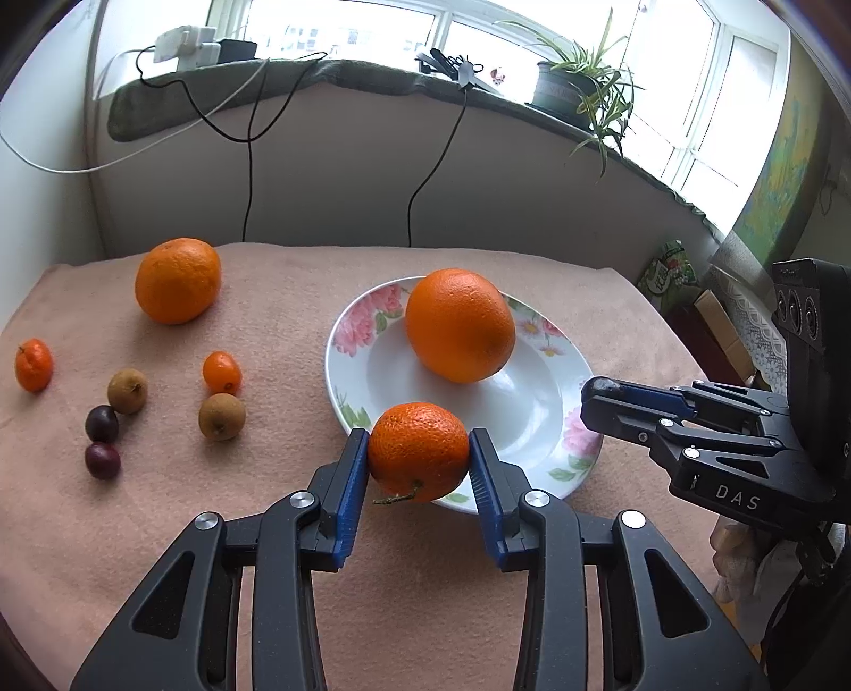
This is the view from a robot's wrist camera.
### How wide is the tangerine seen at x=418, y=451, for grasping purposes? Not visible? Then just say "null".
About 0.034 metres.

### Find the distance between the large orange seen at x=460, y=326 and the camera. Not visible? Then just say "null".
About 0.176 metres.

